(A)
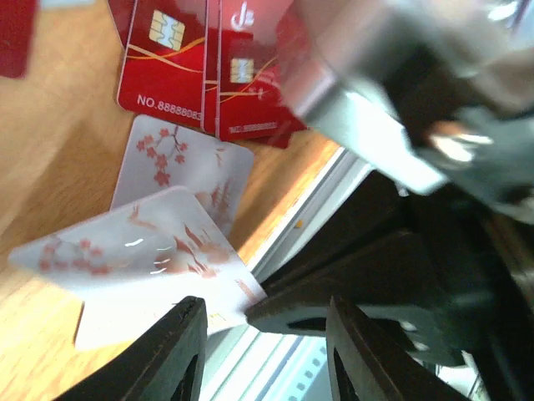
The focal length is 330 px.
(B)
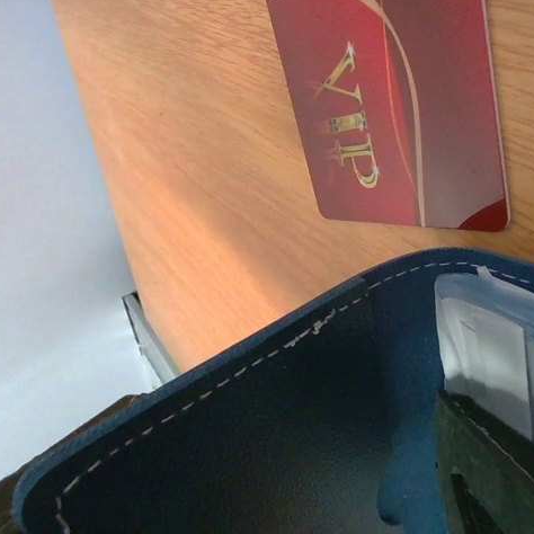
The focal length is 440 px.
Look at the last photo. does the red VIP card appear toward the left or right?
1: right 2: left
1
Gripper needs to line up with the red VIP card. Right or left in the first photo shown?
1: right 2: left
2
